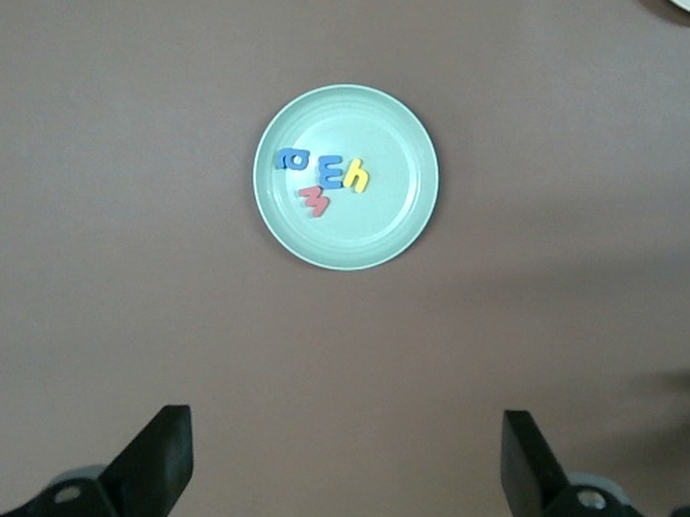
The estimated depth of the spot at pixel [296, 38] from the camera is 57.2 cm.
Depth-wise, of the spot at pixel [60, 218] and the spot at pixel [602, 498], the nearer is the spot at pixel [602, 498].
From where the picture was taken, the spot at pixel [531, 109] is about 57.4 cm away.
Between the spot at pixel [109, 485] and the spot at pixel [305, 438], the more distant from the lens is the spot at pixel [305, 438].
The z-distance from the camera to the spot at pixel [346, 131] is 57.8 cm.
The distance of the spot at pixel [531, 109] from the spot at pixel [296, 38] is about 27.3 cm.
